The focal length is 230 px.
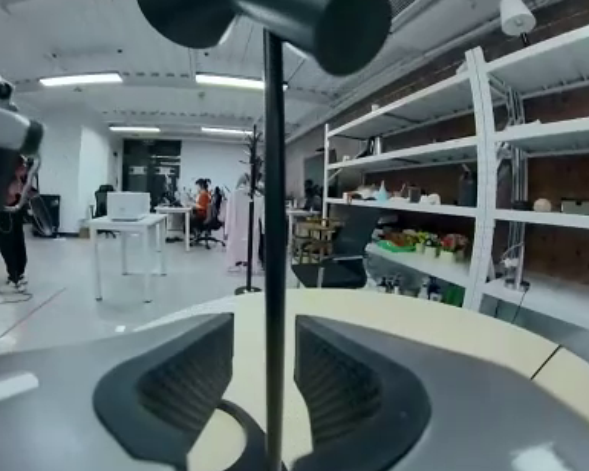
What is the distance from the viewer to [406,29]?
4.837ft

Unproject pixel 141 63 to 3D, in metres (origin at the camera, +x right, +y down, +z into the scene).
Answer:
(-2.058, -2.348, 2.224)

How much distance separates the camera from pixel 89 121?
10.910 ft

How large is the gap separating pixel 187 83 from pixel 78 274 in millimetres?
3137

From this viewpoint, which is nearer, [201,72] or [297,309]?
[297,309]

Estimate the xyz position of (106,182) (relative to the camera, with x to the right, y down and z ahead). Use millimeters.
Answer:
(-4497, -1179, 4373)

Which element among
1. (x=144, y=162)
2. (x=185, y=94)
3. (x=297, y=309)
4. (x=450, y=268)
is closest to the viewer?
(x=297, y=309)

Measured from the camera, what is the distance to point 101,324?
57.81 inches

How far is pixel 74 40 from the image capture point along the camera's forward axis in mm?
1374

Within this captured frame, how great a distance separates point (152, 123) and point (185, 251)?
301.4 cm

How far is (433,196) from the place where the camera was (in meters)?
1.573

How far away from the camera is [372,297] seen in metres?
0.719

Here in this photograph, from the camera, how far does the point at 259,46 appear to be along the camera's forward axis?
2231 millimetres

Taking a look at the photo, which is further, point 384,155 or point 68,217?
point 68,217

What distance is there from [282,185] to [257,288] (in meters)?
2.433

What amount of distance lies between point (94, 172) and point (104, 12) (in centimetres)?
381.2

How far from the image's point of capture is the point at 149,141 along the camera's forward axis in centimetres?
420.5

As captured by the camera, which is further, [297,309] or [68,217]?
[68,217]

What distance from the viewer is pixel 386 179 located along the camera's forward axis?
2.660 metres

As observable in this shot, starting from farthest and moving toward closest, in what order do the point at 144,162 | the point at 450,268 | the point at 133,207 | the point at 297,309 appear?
the point at 144,162 → the point at 133,207 → the point at 450,268 → the point at 297,309

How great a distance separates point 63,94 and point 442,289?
19.454 ft

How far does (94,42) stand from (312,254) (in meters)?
3.959

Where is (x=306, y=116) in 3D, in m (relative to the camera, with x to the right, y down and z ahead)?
(0.298, -2.404, 4.364)
